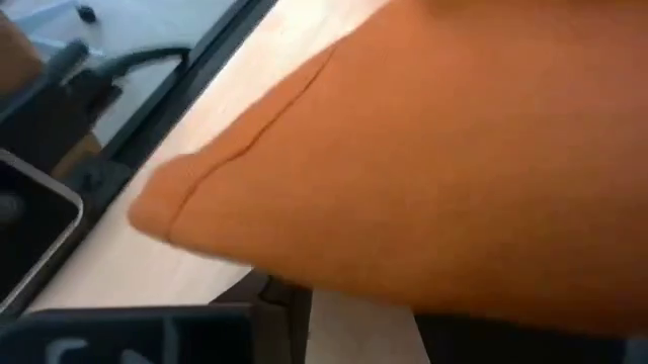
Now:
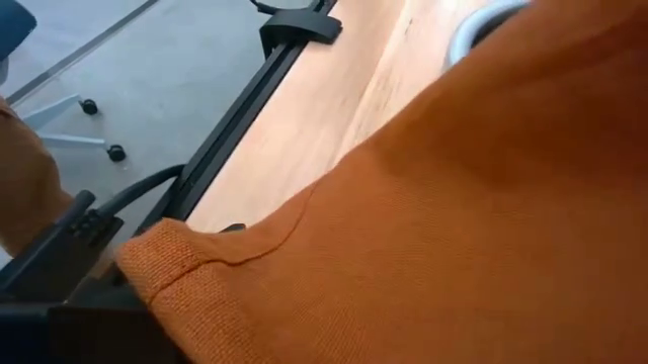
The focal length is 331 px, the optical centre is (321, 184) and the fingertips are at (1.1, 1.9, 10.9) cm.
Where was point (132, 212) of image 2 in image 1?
[136, 82]
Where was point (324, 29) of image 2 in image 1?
out of view
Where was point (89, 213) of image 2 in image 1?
[82, 72]
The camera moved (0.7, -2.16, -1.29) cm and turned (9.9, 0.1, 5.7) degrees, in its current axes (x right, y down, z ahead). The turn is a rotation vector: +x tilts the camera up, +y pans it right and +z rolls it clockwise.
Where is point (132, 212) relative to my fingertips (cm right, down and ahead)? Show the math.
Match in image 1: (136, 82)
Lens distortion: small
With the camera's turn undone = (136, 82) rotated by (-9.9, -0.1, -5.7) degrees = (135, 160)
Disparity in y = 160 - 212 = -52 px
Pixels from centre = 160 - 184 = -24 px
Depth = (focal length × move down - pixels from centre × move ahead) / disparity = (331 × (-2.16) - (-24) × (-1.29)) / (-52) = (-714.96 - 30.96) / (-52) = -745.92 / (-52) = 14.3 cm
Right of the camera = (x - centre x) × depth / focal length = (132 - 321) × 14.3 / 331 = -8.2 cm
Down from the camera = (y - centre y) × depth / focal length = (212 - 184) × 14.3 / 331 = 1.2 cm
From the fingertips = (right, down, depth) - fingertips = (-8.2, 1.2, 14.3) - (1.1, 1.9, 10.9) = (-9.3, -0.7, 3.4) cm
Between the fingers? no
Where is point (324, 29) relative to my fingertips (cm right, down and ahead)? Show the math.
Match in image 1: out of view, so can't triangulate
Depth ≈ 24.8 cm
Right of the camera = (x - centre x) × depth / focal length = (324 - 321) × 24.8 / 331 = 0.2 cm
Down from the camera = (y - centre y) × depth / focal length = (29 - 184) × 24.8 / 331 = -11.6 cm
From the fingertips = (right, down, depth) - fingertips = (0.2, -11.6, 24.8) - (1.1, 1.9, 10.9) = (-0.9, -13.5, 13.9) cm
Between the fingers? no
